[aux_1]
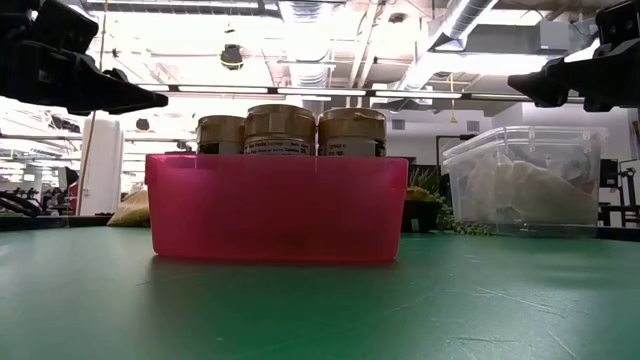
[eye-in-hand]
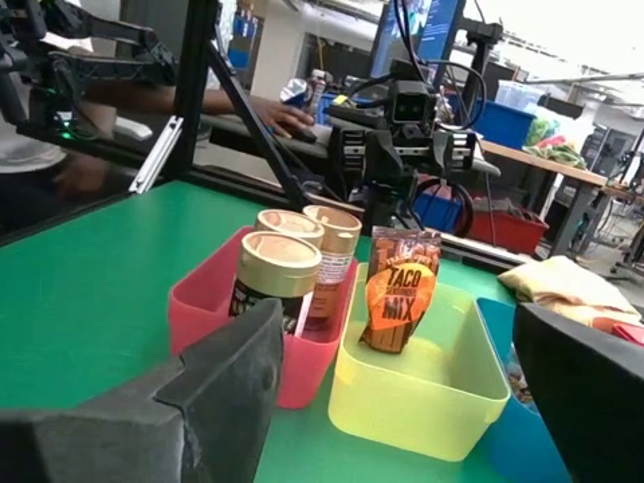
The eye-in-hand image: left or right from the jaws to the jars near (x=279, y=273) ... left
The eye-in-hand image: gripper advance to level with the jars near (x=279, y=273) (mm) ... 163
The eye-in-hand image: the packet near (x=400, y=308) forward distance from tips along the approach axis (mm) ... 255
